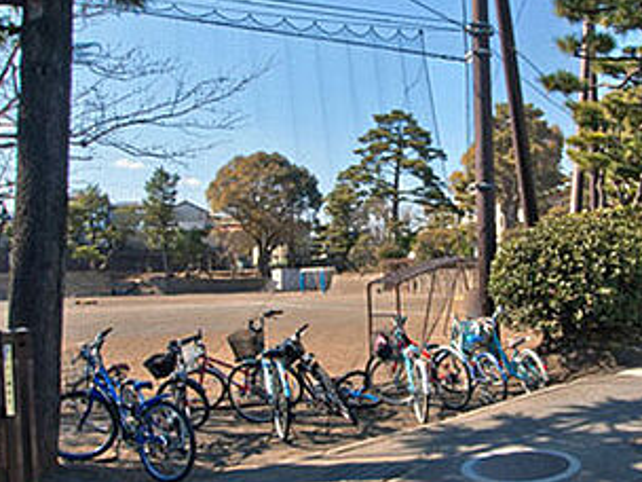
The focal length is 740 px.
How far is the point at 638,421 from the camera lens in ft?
21.8

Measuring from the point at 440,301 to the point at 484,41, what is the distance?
700 cm

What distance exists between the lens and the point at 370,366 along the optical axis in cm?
888

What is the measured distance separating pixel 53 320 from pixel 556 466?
4.58m

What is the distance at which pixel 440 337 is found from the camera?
14.7 meters

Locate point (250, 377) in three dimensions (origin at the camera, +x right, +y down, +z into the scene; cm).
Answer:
(-82, 166, 913)

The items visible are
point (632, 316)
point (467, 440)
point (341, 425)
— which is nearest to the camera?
point (467, 440)

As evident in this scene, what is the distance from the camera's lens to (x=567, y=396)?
8.12 metres

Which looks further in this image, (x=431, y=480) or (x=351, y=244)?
(x=351, y=244)

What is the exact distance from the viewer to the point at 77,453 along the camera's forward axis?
24.3ft

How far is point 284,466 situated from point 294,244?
44.8 meters

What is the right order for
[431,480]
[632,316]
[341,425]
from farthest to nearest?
[632,316] > [341,425] > [431,480]

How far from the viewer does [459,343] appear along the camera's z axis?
29.6ft

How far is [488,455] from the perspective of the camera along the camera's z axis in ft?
20.0

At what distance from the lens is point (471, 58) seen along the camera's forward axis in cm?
1161

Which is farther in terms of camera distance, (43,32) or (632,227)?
(632,227)

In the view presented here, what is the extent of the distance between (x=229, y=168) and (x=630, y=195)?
96.8ft

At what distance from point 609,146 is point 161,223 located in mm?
37829

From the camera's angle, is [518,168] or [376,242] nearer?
[518,168]

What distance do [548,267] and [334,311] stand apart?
12053mm

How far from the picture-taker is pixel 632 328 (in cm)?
1045

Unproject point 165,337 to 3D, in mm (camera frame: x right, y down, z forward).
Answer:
(-3563, 2273, 17992)

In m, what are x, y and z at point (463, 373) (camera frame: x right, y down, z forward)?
(1.76, 1.62, 8.84)
